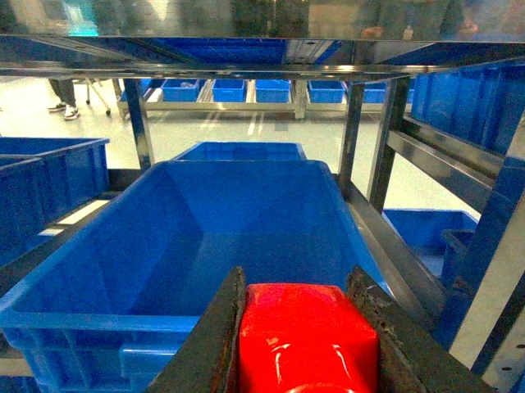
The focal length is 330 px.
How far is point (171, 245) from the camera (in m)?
0.66
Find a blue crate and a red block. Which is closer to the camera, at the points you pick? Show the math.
Blue crate: pixel (205, 237), depth ≈ 69.1 cm
Red block: pixel (307, 341), depth ≈ 7.0 cm
Depths: 7.0 < 69.1
Answer: red block
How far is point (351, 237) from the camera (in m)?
0.38
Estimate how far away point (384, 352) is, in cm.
7.2
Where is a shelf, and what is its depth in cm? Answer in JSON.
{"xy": [382, 157], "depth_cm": 99.2}
